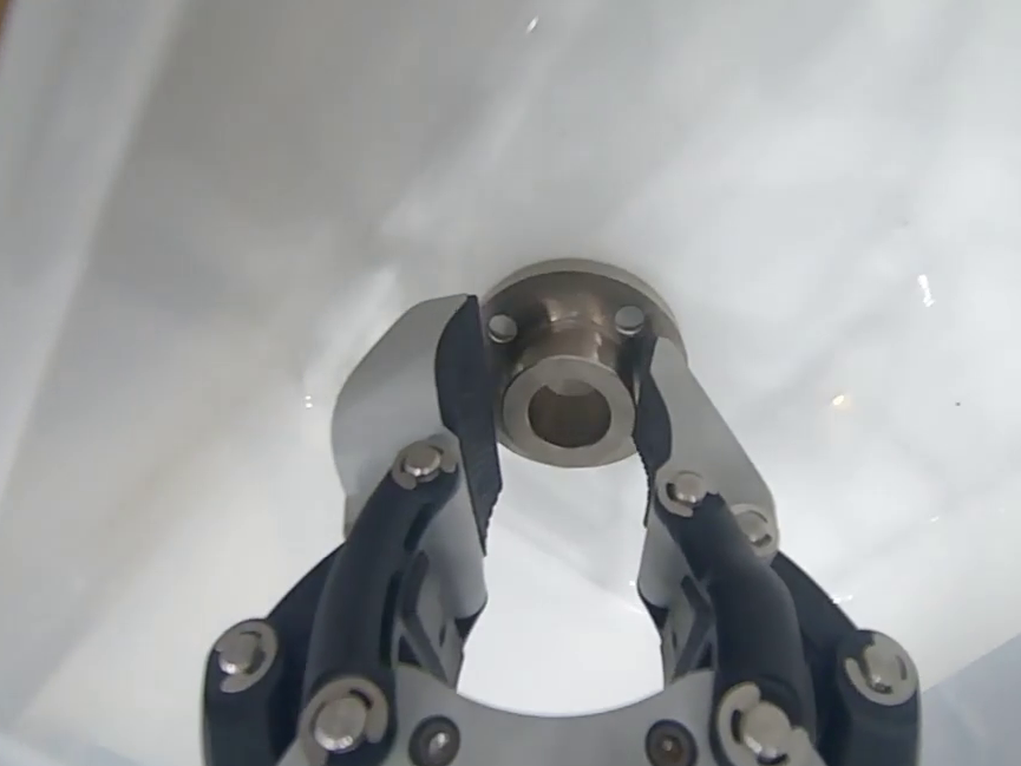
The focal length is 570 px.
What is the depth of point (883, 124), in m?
0.113
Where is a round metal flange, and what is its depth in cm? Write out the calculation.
Pixel: (561, 321)
Edge pixels: (573, 259), (600, 464)
Size in pixels = sqrt((600 - 573)^2 + (464 - 259)^2) = 207 px
Physical size ≈ 5.0 cm
Distance from the camera = focal length * physical size / size in pixels = 570 * 5.0 / 207 = 13.8 cm
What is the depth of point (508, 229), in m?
0.129
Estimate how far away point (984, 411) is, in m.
0.148
